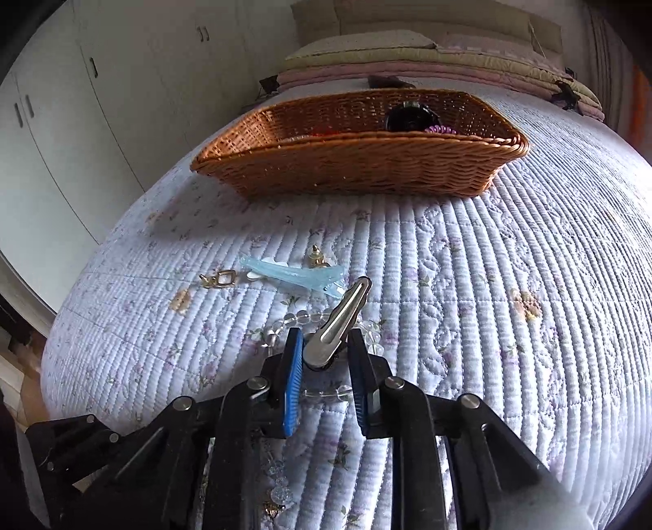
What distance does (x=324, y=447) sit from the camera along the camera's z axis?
0.09 m

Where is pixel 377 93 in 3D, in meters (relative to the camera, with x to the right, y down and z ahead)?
(0.065, -0.219, 0.247)

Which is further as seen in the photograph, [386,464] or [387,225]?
[387,225]

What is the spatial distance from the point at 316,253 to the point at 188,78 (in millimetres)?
1604

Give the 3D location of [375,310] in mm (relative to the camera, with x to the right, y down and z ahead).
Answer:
(28, 22, 136)

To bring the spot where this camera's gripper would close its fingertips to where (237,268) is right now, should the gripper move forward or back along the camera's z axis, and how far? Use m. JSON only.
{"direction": "forward", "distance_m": 0.049}

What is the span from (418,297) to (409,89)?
261mm

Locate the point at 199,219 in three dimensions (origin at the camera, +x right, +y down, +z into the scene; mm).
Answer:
(-136, -56, 242)

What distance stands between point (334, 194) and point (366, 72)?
3.323 ft

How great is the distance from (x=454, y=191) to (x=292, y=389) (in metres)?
0.18

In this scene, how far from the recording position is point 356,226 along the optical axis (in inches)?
7.12

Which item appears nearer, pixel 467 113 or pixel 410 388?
pixel 410 388

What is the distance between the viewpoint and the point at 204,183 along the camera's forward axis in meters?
0.31

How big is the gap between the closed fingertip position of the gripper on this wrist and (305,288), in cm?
3.9

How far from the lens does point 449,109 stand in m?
0.23

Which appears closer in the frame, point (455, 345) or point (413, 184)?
point (455, 345)

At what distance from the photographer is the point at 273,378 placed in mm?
83

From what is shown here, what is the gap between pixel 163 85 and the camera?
84.5cm

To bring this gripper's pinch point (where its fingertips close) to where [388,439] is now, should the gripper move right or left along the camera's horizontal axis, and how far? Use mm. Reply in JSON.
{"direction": "right", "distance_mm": 27}

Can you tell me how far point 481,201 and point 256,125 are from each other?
0.28 meters

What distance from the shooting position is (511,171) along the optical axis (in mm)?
198

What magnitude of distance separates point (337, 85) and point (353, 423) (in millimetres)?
968

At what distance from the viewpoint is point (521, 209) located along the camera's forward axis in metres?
0.16

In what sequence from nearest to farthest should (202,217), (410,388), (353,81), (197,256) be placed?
(410,388), (197,256), (202,217), (353,81)

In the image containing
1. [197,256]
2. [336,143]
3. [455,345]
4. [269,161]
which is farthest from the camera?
[197,256]

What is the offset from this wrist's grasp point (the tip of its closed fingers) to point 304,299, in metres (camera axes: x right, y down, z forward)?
(-0.014, -0.020, 0.020)

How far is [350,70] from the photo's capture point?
2.734ft
